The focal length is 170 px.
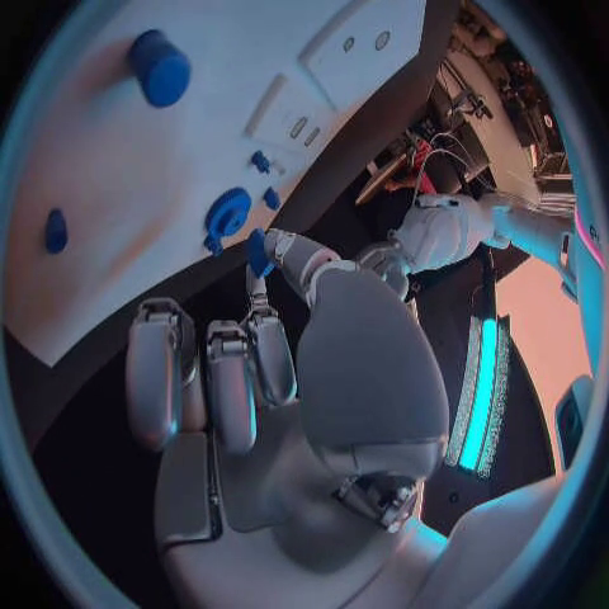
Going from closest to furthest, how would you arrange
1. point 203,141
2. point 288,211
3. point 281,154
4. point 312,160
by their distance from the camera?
1. point 203,141
2. point 281,154
3. point 312,160
4. point 288,211

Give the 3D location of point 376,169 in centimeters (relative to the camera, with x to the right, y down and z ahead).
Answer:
(67.6, -96.1, 125.5)

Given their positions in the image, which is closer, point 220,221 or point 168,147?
point 168,147

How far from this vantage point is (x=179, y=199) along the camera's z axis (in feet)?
0.38

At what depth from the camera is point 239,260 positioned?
39.1 centimetres

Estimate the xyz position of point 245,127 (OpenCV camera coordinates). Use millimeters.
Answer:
(-46, -119, 110)

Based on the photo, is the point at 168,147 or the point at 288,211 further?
the point at 288,211

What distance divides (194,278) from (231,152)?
20.7 centimetres

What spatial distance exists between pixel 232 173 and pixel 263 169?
32 mm

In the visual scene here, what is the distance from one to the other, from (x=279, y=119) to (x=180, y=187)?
98mm

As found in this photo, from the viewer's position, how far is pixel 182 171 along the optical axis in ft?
0.32

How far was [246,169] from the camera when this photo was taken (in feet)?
0.52

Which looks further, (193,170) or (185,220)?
(185,220)

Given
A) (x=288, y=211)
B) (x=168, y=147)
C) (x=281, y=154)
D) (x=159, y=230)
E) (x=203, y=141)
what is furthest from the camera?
(x=288, y=211)

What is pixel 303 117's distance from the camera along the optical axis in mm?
136

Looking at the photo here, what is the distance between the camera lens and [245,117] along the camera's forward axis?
101mm

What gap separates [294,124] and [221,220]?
0.382 feet

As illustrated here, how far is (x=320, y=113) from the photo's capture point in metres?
0.15

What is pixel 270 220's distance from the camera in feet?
1.10

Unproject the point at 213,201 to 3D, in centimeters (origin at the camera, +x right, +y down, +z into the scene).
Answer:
(-9.3, -8.9, 15.7)

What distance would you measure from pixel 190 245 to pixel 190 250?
0.01 m

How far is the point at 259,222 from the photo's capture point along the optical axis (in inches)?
11.85

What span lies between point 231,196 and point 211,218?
30 millimetres
